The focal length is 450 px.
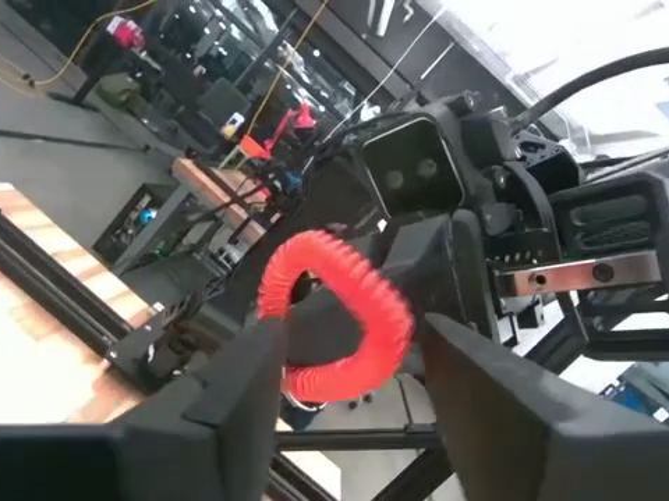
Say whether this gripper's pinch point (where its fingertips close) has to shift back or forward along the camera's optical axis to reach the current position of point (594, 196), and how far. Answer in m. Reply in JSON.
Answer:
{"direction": "forward", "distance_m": 0.047}

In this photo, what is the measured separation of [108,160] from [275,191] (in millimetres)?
2112

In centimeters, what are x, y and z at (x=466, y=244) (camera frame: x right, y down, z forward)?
(4.8, -0.2, 16.9)

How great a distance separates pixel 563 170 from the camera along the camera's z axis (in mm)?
235

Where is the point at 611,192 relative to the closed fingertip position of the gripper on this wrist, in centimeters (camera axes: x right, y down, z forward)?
(8.6, -3.9, 4.2)

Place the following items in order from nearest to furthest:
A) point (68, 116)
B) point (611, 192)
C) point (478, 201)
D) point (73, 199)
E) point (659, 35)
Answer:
point (611, 192)
point (478, 201)
point (73, 199)
point (659, 35)
point (68, 116)

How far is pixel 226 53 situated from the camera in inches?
152.90

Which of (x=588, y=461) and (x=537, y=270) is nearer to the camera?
(x=588, y=461)

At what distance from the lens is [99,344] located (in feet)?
1.920

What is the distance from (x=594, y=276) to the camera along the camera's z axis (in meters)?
0.151

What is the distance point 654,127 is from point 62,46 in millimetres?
4854

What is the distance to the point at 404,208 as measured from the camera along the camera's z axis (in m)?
0.223

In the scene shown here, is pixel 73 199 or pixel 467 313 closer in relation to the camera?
pixel 467 313

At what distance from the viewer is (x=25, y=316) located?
54.1cm

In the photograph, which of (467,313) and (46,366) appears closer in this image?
(467,313)

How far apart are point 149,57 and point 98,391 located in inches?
151.74

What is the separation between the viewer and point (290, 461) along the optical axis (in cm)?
69.6

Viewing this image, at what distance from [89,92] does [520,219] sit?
14.856ft

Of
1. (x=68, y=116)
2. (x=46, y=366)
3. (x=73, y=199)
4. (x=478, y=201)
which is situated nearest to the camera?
(x=478, y=201)

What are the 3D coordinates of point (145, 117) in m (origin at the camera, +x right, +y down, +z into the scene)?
(-1.641, -1.155, 3.847)

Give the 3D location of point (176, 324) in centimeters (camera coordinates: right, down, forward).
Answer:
(-20.5, 9.6, 57.3)

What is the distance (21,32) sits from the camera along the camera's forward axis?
3.886 m

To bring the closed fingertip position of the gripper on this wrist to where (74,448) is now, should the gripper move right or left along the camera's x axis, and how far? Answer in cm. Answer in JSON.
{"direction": "left", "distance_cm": 2.6}

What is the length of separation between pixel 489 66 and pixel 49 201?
3.868m

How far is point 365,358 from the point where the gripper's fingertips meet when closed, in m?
0.014

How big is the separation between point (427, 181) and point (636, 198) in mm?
84

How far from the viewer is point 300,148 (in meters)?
2.698
